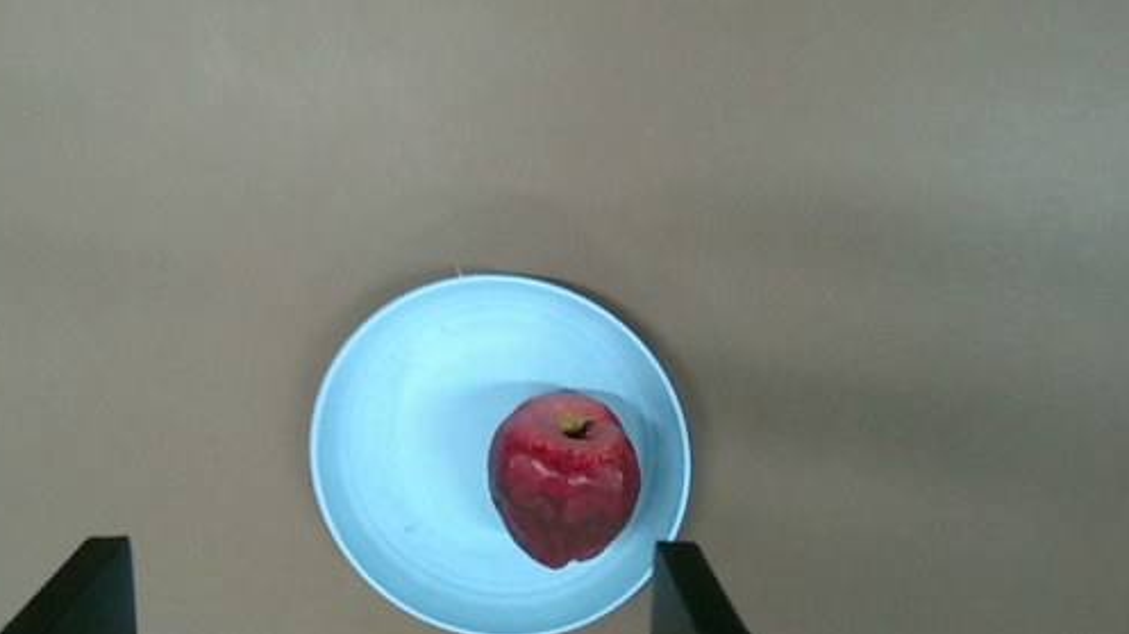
If a gripper is opened to exactly fit the apple and then used on the blue plate at column 419, row 391, would the opening be too narrow or too wide?

too narrow

Which of the apple or the blue plate at column 419, row 391 would need the larger backdrop to be photographed in full?

the blue plate

